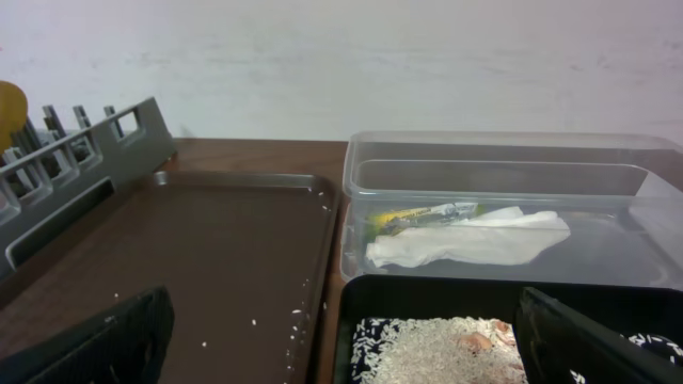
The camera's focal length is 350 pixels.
Operator: what sideways move puts the gripper in line with the dark serving tray at (219, 236) (inches)? Roughly is fine.
Robot: left 5
Operator: Question for the scene: gripper goes 6.9 inches ahead in its facing direction — is the black tray at (632, 309) still beyond it? (Y/N)
Robot: N
Operator: Relative to the TCP, is the black tray at (632, 309) off to the right? (Y/N)
Robot: Y
Operator: After a 20 inches push forward along its pointing axis, is the end effector still shy of the dark serving tray at (219, 236)? (Y/N)
Robot: N
